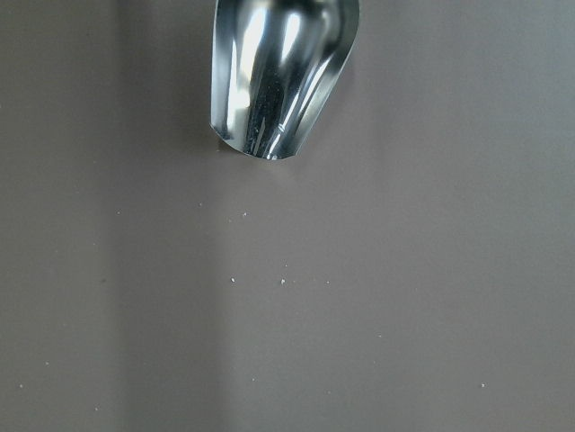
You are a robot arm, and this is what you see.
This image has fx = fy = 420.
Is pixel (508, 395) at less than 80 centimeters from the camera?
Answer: yes
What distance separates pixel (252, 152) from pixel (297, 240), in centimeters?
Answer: 7.9 centimeters
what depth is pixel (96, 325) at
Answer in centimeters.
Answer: 34.6 centimeters
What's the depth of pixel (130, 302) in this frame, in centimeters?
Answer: 34.3 centimeters
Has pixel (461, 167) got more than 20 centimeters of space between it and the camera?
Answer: yes
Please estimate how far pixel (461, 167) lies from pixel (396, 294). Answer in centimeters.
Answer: 11.3 centimeters
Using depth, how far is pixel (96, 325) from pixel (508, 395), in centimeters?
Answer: 34.9 centimeters
